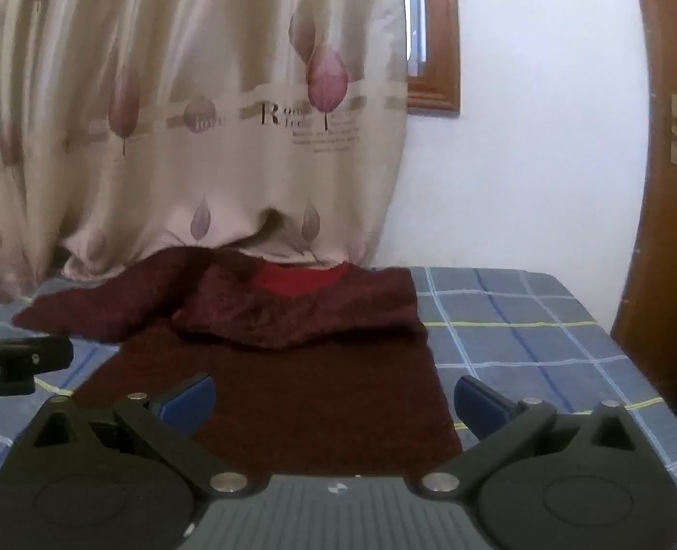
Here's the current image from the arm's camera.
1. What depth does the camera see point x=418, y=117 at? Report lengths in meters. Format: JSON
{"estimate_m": 0.617}
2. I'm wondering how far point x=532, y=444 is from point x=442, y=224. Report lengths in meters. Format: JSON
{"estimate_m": 0.655}
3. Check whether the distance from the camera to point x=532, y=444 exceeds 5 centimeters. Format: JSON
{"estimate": true}
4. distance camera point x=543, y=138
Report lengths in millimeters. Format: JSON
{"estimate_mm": 593}
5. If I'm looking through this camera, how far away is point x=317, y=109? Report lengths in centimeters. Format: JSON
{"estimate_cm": 61.9}
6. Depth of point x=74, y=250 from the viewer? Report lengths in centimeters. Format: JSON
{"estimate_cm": 63.2}
